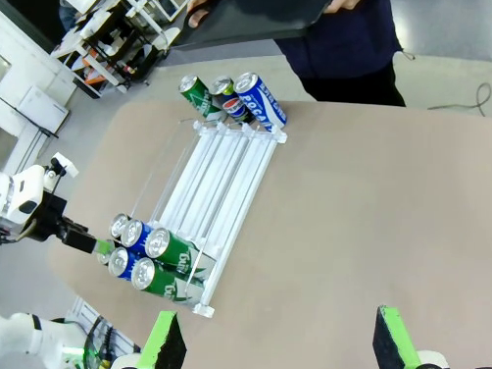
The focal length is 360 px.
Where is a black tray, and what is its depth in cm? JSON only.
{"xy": [276, 4], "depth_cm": 59.7}
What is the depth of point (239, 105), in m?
0.708
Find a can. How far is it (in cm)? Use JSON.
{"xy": [259, 99], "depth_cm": 64.3}
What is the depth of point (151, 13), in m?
3.218
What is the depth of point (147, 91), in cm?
283.8
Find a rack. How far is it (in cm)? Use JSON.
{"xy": [211, 187], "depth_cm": 72.6}
